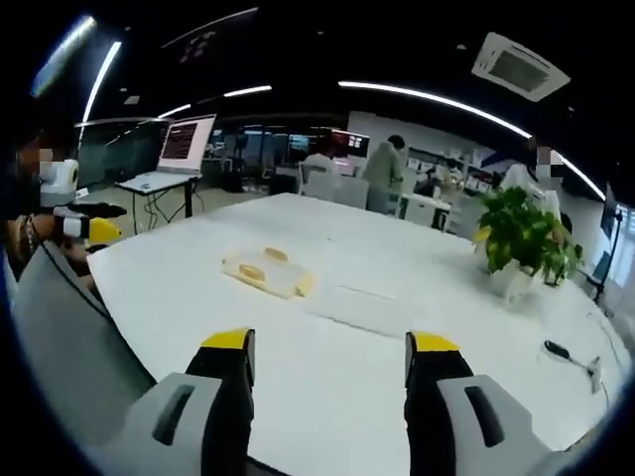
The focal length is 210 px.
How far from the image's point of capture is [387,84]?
3.340 meters

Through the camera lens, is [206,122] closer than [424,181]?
Yes

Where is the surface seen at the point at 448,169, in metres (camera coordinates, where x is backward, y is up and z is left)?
(-4.342, 1.806, -3.070)

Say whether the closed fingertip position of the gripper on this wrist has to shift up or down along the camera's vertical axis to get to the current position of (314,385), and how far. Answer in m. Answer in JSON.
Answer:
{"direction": "down", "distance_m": 0.121}

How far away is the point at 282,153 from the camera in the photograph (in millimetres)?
4755

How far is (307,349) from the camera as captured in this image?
269 millimetres

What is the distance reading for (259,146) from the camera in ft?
15.477

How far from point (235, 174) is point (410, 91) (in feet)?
15.001

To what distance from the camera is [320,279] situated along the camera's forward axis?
1.485 ft

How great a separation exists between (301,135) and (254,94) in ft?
5.972

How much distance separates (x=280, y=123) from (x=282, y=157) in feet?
2.954

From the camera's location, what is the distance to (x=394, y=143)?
8.434 feet

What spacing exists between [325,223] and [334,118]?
4631 mm

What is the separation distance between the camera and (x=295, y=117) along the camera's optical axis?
4483 millimetres

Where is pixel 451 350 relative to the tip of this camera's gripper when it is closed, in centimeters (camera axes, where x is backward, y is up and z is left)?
(5.3, 0.5, -4.7)

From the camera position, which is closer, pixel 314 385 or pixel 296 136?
pixel 314 385

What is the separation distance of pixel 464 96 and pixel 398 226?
13.061 ft

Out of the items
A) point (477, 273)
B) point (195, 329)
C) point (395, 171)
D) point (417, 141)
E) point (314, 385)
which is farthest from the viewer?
point (417, 141)

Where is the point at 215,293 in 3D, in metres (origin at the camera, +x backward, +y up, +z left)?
(-0.338, -0.094, 0.200)

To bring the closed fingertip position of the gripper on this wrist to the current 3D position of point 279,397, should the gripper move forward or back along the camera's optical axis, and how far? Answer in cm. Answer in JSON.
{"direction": "forward", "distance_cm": 6.1}

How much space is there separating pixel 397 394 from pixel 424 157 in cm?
530.6

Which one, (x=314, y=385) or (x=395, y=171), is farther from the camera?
(x=395, y=171)

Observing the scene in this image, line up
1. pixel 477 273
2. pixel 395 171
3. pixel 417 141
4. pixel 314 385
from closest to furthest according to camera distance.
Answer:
1. pixel 314 385
2. pixel 477 273
3. pixel 395 171
4. pixel 417 141

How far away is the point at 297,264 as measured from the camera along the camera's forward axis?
49.2 cm

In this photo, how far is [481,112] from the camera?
9.199 ft

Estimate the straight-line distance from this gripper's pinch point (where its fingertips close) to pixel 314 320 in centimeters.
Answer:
21.6

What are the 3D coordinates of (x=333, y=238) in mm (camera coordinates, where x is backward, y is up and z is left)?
(-701, 10, -28)
